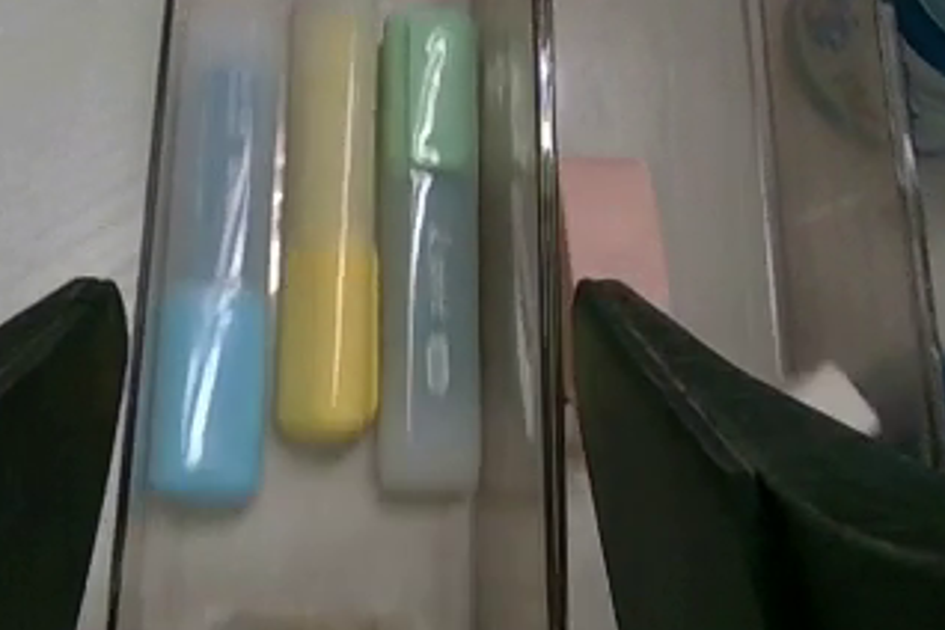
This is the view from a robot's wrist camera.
<question>Is pulling the blue highlighter at (209, 381) to the left in the photo a way to move it away from the green highlighter at (426, 66)?</question>
<answer>yes</answer>
<question>Counting pixel columns from the left edge, does the blue highlighter at (209, 381) sit in a lower-numbered column than the green highlighter at (426, 66)?</question>
<answer>yes</answer>
<question>If a horizontal line sweeps down the photo from its top edge, which would it touch first, the green highlighter at (426, 66) or the blue highlighter at (209, 381)?</question>
<answer>the green highlighter</answer>
<question>Cropping slivers off the image's upper edge, which object is lost sooner, the orange highlighter at (328, 298) or the green highlighter at (426, 66)?</question>
<answer>the green highlighter</answer>
